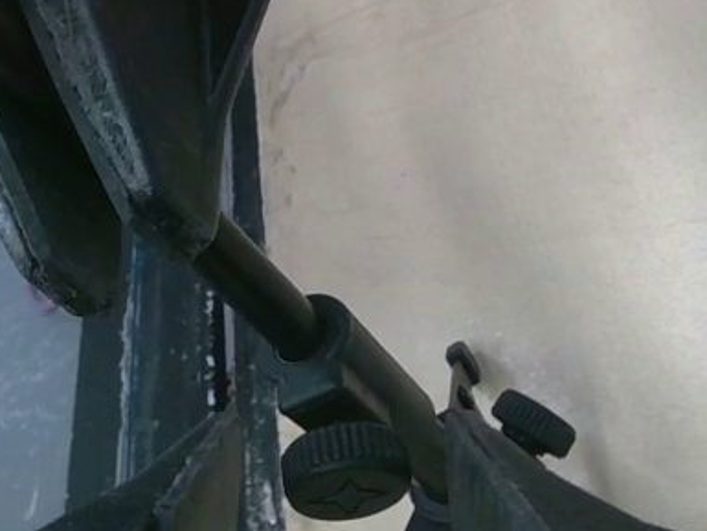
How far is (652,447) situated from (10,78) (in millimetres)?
235

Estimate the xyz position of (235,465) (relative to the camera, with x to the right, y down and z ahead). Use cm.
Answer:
(-1.8, 3.1, 12.6)

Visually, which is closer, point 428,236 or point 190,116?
point 190,116

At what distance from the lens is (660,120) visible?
310 millimetres

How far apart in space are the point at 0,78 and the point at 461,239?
0.268 metres

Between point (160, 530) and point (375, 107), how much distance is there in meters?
0.353

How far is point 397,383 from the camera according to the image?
0.154 meters

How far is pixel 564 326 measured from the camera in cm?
30.3

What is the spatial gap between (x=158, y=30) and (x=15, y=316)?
1.653ft

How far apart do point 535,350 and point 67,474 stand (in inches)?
11.26

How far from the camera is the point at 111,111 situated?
0.090 meters

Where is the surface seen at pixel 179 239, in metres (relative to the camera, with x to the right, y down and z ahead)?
(-0.020, -0.003, 0.094)

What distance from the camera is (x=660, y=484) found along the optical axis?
0.261m

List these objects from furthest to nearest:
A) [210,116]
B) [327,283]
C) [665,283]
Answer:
[327,283]
[665,283]
[210,116]

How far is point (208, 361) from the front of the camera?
0.420 m

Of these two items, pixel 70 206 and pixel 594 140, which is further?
pixel 594 140

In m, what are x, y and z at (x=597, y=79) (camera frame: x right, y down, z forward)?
(0.104, -0.079, 0.335)

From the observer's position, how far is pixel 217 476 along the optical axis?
109 mm

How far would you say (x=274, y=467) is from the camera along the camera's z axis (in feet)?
1.227

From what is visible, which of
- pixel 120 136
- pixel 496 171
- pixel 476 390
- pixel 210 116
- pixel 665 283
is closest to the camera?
pixel 120 136

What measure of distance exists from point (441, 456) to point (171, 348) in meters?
0.298

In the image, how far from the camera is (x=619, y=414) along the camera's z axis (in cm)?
27.7

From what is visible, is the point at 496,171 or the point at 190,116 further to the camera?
the point at 496,171
